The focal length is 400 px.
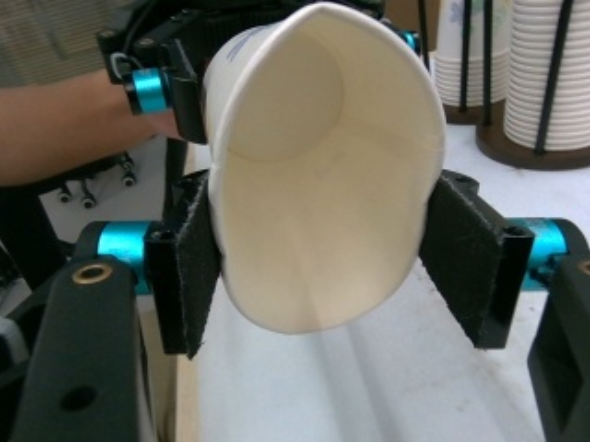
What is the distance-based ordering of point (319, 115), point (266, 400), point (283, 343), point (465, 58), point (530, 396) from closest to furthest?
point (319, 115) → point (530, 396) → point (266, 400) → point (283, 343) → point (465, 58)

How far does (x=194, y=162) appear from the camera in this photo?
1.470 feet

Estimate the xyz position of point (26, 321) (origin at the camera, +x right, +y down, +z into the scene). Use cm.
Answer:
(-4.7, 1.8, 7.0)

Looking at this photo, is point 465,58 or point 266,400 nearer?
point 266,400

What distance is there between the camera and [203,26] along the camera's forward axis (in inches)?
7.07

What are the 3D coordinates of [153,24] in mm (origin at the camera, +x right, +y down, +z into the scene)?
(-62, -87, 175)

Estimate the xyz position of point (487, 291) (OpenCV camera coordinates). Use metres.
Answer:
(0.039, 0.014, 0.081)

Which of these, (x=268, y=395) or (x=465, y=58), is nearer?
(x=268, y=395)

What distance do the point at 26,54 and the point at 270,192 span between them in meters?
2.633

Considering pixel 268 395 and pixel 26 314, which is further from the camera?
pixel 268 395

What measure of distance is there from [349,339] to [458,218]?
0.143m

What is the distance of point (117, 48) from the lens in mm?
162

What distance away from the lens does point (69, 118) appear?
32.4 cm

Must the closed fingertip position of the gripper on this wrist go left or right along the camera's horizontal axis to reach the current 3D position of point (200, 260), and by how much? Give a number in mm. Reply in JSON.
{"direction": "left", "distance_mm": 27}

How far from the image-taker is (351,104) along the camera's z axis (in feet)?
0.461

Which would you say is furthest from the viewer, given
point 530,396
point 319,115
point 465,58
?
point 465,58

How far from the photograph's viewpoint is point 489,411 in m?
0.174

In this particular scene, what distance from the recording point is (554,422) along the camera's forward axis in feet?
0.235

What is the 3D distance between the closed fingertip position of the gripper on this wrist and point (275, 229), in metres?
0.022

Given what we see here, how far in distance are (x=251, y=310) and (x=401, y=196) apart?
0.052 meters

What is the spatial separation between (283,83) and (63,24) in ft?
8.424

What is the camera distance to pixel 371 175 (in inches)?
5.08

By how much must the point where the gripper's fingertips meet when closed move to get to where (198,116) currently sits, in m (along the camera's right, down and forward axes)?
(-0.041, -0.043, 0.027)

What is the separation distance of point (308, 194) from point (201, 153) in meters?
0.343

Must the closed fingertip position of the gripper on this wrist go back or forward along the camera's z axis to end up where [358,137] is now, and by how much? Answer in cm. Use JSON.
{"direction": "forward", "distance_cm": 2.5}

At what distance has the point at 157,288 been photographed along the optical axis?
0.251 feet

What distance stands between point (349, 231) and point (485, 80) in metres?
0.271
